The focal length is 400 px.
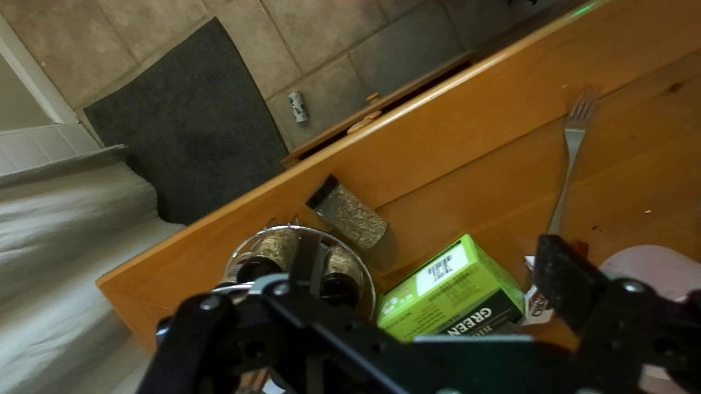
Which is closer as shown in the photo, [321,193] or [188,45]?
[321,193]

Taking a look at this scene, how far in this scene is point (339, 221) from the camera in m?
0.449

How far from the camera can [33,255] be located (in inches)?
37.61

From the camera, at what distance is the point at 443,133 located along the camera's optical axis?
0.435 meters

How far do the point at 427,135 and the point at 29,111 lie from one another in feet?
4.835

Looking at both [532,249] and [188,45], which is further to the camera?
[188,45]

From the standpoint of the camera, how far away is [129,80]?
4.555 feet

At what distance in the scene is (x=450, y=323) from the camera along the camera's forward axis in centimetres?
44.1

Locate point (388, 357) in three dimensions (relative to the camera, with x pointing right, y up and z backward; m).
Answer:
(0.007, -0.032, -0.082)

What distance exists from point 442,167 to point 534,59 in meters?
0.140

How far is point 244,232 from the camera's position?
1.629 ft

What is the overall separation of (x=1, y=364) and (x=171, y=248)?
57.7cm

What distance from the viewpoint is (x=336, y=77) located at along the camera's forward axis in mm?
1312

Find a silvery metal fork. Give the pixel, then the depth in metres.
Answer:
[573,143], 0.430 metres

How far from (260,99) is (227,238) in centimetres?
94.5

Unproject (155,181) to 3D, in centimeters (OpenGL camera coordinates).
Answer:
(-73.4, 6.3, -149.3)

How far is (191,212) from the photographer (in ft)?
4.967

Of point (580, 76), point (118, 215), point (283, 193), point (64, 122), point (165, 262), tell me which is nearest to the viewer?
point (580, 76)
